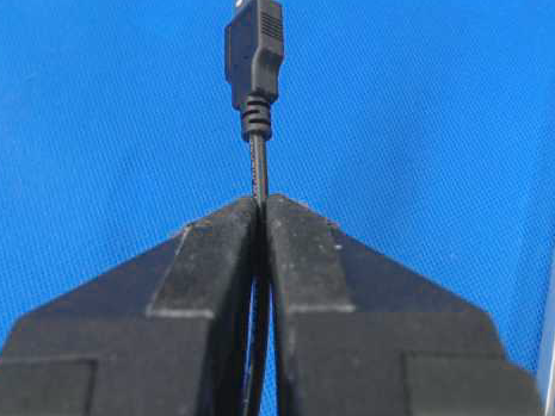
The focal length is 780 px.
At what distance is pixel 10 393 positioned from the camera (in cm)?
6.7

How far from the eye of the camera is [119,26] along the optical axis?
264mm

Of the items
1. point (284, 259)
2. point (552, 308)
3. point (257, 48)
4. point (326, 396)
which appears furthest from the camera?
point (552, 308)

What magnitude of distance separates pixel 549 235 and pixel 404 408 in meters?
0.189

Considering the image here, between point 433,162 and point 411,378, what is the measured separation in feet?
0.597

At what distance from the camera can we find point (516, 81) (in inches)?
10.44

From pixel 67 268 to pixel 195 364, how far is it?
15.9 cm

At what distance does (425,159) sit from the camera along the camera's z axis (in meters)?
0.247

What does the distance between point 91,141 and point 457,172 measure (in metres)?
0.116

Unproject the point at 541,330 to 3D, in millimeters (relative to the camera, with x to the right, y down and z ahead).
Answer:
(77, 36, 229)

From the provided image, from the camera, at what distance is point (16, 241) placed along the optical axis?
22.5cm

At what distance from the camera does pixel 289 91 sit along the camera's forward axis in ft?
0.831

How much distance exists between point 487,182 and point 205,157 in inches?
3.52

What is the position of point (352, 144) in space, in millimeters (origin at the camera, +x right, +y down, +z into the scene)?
(24, -20, 247)

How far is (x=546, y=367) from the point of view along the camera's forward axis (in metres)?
0.218

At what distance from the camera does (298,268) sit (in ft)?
0.332

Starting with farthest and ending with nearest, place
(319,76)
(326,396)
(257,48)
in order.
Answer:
(319,76) > (257,48) > (326,396)

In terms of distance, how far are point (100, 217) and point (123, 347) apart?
0.528 ft

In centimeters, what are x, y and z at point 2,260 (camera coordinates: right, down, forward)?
(-7.9, 1.5, 22.2)

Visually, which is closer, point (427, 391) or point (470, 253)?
point (427, 391)

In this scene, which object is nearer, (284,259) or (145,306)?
(145,306)

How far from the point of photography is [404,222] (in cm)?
23.7

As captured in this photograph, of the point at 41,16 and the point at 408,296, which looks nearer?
the point at 408,296
